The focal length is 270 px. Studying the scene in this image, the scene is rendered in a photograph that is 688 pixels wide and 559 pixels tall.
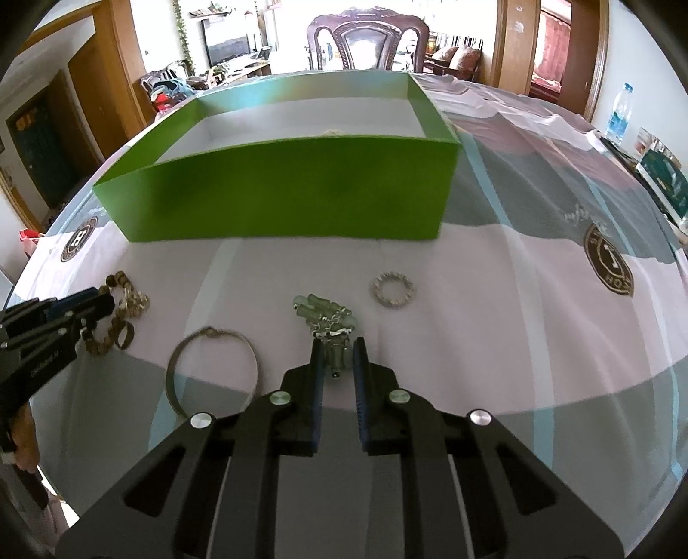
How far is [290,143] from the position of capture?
0.120m

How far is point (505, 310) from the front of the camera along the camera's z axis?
13.7cm

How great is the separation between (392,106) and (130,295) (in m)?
0.326

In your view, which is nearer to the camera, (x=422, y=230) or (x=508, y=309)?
(x=508, y=309)

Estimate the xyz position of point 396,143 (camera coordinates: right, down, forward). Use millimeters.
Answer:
(27, -66, 116)

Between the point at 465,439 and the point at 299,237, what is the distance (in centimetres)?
15.6

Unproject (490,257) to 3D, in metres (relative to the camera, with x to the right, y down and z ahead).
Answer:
(0.102, -0.015, 0.160)

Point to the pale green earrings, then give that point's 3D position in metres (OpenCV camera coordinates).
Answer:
(327, 316), at (-0.007, 0.019, 0.137)

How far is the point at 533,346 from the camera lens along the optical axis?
0.398 ft

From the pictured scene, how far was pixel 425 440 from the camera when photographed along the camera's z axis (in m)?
0.058

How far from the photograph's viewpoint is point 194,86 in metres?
2.244

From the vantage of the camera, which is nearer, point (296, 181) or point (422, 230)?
point (296, 181)

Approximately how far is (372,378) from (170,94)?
3287 mm

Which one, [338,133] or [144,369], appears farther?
[338,133]

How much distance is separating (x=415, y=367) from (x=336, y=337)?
0.043 m

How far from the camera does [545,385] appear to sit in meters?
0.107

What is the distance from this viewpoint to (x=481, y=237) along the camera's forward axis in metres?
0.170

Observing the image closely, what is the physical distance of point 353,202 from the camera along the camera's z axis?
0.150 meters
